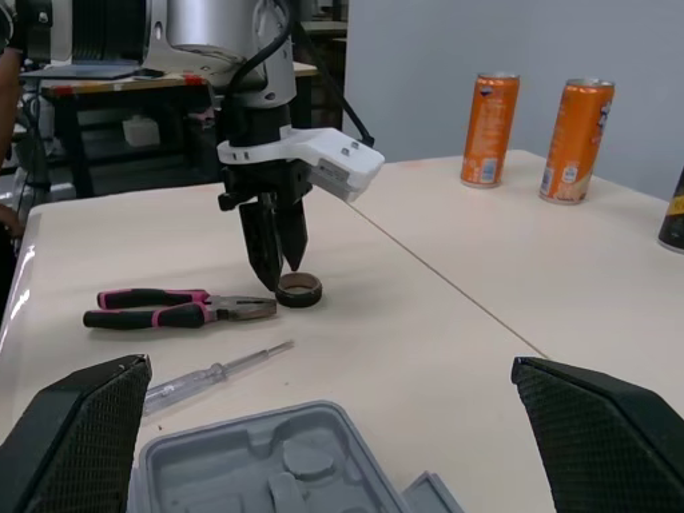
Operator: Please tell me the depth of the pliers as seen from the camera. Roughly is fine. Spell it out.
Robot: forty-two centimetres
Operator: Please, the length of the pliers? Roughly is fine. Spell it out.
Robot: fifteen centimetres
